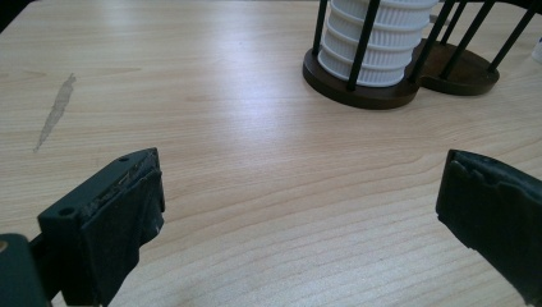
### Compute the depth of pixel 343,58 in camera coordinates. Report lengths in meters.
Estimated at 0.223 meters.

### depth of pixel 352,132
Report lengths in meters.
Roughly 0.203 meters.

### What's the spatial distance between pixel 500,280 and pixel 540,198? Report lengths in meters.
0.100 meters

